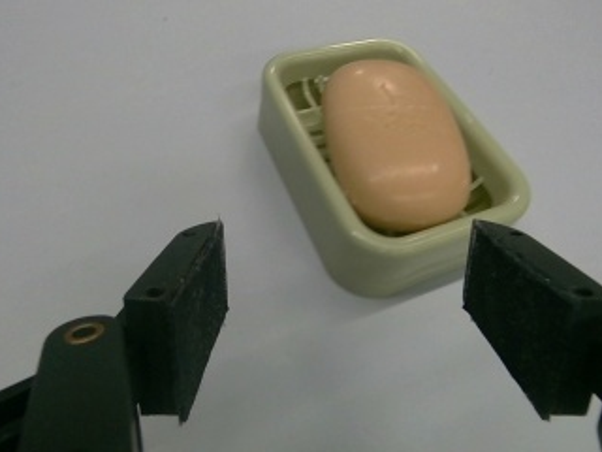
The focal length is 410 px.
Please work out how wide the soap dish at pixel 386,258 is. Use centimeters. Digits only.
8.9

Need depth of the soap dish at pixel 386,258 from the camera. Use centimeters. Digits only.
14.5

